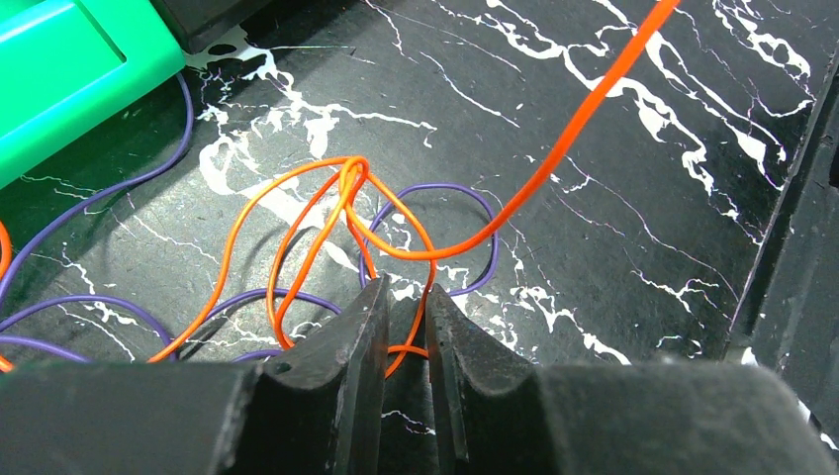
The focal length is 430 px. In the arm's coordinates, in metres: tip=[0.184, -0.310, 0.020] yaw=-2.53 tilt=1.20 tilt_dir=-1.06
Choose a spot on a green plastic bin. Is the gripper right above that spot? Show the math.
Green plastic bin: at (91, 53)
Going straight down, the gripper lands at: (400, 295)
Gap right in the picture ≈ -0.095 m
Gap up in the picture ≈ 0.054 m
Picture right, in the arm's axes = (cos(yaw), sin(yaw)) = (cos(-2.53), sin(-2.53)) = (-0.819, -0.574)
Picture up, in the arm's axes = (-sin(yaw), cos(yaw)) = (0.574, -0.819)
Move = gap right · picture right + gap up · picture up = -0.095 · (-0.819, -0.574) + 0.054 · (0.574, -0.819) = (0.109, 0.010) m
New position = tip + move = (0.184, -0.310) + (0.109, 0.010) = (0.293, -0.300) m
Length of the move = √(0.109² + 0.010²) = 0.109 m
Lined up (within 0.02 m)? 0.109 ≥ 0.02, so no
